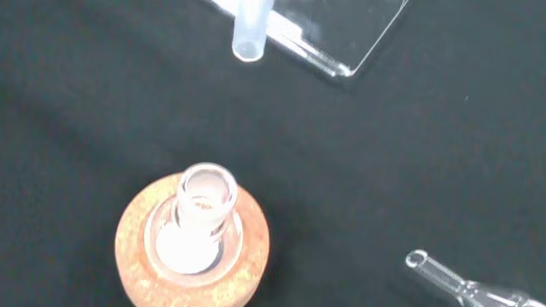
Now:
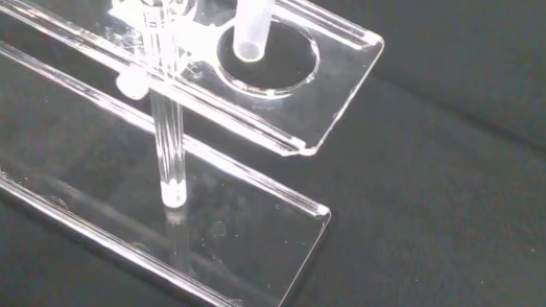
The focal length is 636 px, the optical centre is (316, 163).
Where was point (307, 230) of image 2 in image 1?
[387, 7]
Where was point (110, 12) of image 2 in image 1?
out of view
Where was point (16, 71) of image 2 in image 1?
out of view
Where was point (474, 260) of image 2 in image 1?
[539, 51]
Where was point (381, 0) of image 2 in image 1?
out of view
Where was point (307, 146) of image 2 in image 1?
out of view
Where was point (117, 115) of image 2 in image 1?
out of view
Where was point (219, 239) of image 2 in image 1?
[308, 1]
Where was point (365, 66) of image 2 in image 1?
out of view
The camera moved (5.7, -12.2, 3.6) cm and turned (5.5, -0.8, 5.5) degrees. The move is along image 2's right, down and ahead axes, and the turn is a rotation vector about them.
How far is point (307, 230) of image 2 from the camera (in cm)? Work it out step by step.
In image 1: (387, 7)
Lens distortion: small
With the camera's turn undone = (387, 7) rotated by (-5.5, 0.8, -5.5) degrees = (382, 64)
Disparity in y = 64 − 230 = -166 px
Pixels from centre = 64 − 163 = -99 px
Depth = (focal length × move down − pixels from centre × move ahead) ÷ disparity = (636 × (-12.2) − (-99) × 3.6) ÷ (-166) = (-7759.2 − (-356.4)) ÷ (-166) = -7402.8 ÷ (-166) = 44.6 cm
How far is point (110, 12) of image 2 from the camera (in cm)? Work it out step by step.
In image 1: out of view, so can't triangulate
Depth ≈ 27.8 cm
